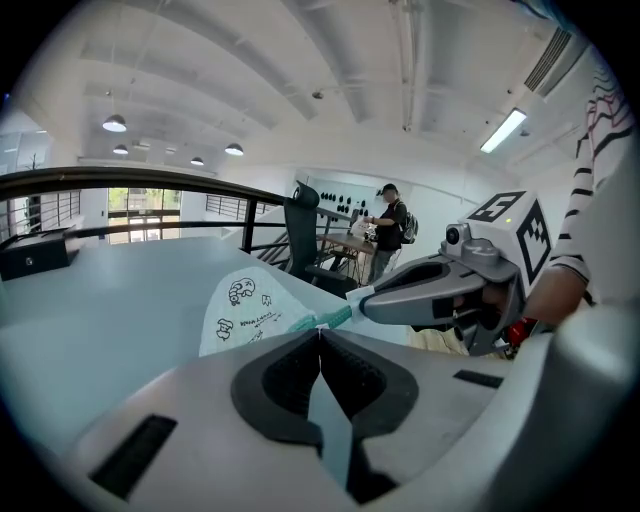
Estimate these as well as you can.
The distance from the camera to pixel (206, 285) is 290 mm.
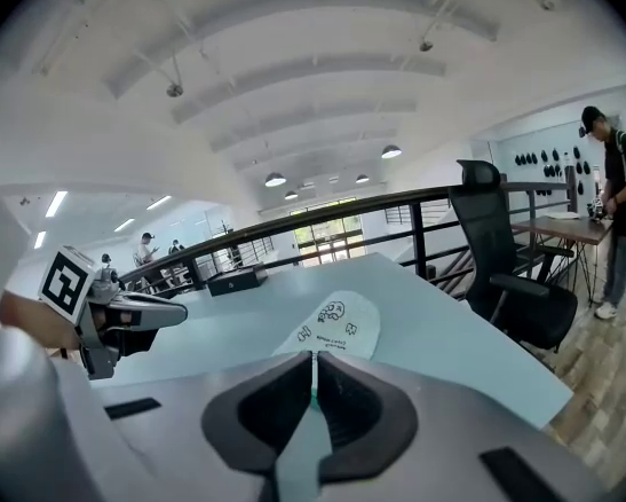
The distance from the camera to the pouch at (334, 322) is 272 mm.
